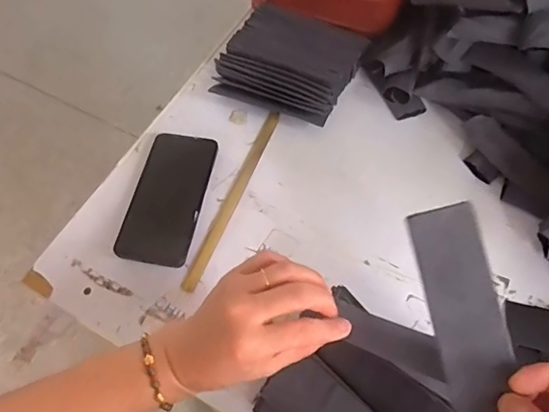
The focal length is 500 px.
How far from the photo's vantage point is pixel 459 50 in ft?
1.858

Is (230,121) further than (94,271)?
Yes

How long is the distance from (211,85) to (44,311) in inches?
37.65

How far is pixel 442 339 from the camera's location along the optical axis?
0.335 metres

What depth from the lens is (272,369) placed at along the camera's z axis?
0.369 m

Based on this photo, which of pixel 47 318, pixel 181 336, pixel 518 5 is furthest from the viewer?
pixel 47 318

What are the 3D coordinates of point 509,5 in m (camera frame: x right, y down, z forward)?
(0.239, -0.204, 0.505)

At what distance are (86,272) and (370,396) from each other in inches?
12.42

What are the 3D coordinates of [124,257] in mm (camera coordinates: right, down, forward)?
(-161, 55, 531)

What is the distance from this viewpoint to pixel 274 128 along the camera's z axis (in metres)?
0.619

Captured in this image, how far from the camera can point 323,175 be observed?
1.936 feet

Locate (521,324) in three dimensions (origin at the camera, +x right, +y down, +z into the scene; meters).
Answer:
(0.245, 0.118, 0.498)

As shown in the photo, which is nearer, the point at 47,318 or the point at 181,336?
the point at 181,336

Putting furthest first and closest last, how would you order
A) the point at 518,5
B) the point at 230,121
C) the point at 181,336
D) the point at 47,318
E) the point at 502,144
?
the point at 47,318 → the point at 230,121 → the point at 502,144 → the point at 518,5 → the point at 181,336

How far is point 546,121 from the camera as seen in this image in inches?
20.95

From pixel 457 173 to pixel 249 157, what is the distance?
0.798 feet

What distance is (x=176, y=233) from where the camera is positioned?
53.0 centimetres

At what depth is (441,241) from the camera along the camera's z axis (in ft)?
1.096

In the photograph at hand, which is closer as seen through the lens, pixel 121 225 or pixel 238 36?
pixel 121 225

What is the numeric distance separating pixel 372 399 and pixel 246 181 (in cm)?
27.2

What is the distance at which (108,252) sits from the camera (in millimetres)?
534

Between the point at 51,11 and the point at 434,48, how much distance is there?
1.835 meters

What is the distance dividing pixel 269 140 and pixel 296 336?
318 mm
